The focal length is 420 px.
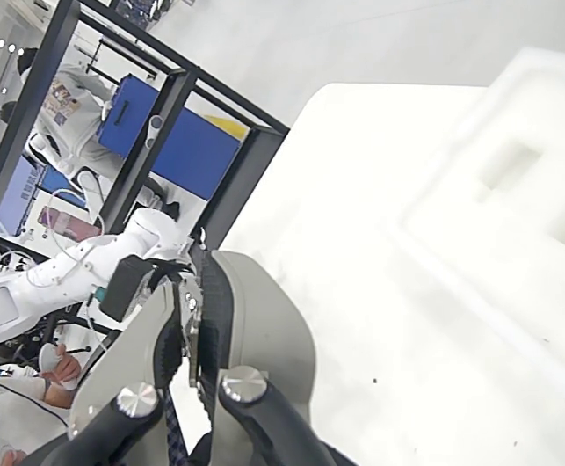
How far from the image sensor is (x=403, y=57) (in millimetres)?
1776

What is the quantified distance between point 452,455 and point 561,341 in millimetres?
122

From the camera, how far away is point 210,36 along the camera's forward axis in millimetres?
4757

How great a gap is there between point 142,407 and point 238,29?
14.335 feet

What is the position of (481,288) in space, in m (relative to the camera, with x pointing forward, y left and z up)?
(0.349, -0.151, -0.044)

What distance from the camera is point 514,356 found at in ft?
1.11

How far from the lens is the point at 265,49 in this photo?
10.433 feet

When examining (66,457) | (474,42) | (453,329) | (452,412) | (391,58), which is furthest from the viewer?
(391,58)

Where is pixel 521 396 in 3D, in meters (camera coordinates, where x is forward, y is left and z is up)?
(0.321, -0.173, -0.120)

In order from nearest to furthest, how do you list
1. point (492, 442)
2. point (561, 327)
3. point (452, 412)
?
point (561, 327) → point (492, 442) → point (452, 412)

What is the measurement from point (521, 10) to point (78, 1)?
1255 millimetres

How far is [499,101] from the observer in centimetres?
41.8

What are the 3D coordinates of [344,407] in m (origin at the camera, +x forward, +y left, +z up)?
(0.433, -0.062, -0.181)

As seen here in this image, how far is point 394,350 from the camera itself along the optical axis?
423 mm

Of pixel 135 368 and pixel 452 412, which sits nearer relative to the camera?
pixel 135 368

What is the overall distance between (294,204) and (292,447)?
62.4 cm

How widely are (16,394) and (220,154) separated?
70.08 inches

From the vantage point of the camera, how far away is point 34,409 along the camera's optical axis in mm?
858

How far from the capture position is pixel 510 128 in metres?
0.40

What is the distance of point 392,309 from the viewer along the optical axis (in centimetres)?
44.9

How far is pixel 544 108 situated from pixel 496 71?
112.8cm

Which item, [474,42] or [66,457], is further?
[474,42]

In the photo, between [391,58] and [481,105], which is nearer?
[481,105]
